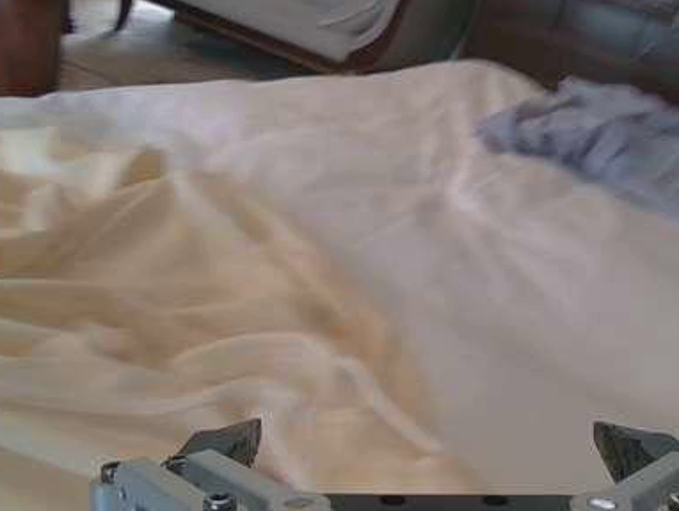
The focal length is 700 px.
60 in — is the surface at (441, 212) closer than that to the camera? yep
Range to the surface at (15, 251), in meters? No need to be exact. 0.43
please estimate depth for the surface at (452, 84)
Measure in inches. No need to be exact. 56
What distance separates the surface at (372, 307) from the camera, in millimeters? 516
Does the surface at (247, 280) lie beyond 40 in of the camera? nope
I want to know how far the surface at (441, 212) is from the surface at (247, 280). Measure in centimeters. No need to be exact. 32
